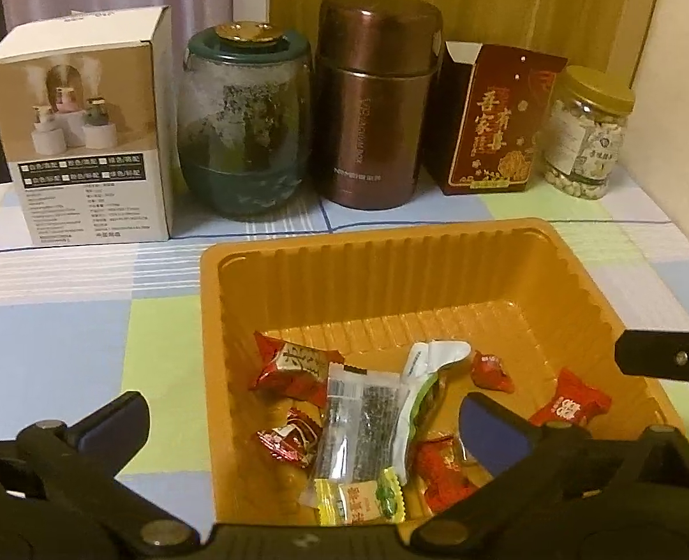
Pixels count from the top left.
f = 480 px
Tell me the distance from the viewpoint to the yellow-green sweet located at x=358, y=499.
0.228 m
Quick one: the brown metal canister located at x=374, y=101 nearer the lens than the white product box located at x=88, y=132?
No
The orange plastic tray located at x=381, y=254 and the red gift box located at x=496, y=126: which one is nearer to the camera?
The orange plastic tray
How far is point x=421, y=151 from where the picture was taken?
0.450 m
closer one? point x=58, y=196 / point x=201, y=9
Point x=58, y=196
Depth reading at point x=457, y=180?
0.480 m
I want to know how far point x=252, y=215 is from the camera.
0.434 m
